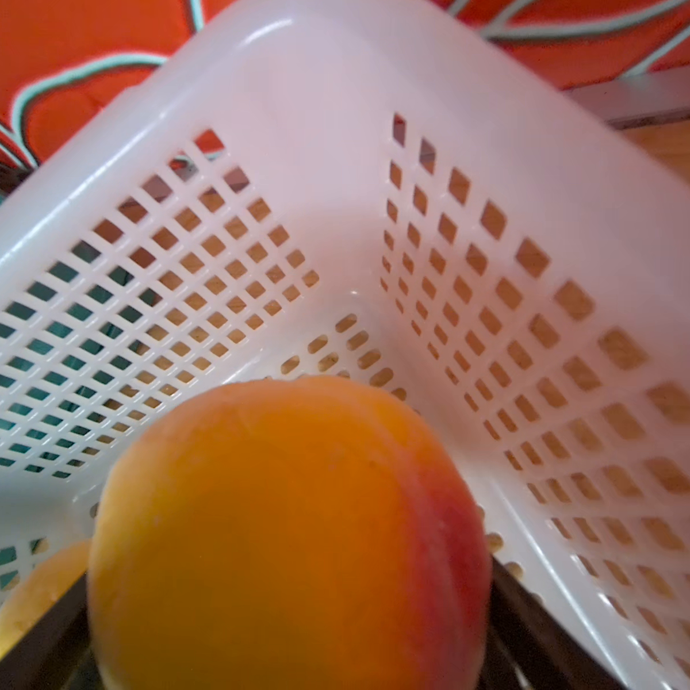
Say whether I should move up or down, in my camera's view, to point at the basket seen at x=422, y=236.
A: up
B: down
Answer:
A
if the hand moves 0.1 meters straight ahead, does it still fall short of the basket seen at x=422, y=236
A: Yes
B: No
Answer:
B
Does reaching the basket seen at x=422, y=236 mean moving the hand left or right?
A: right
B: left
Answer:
A
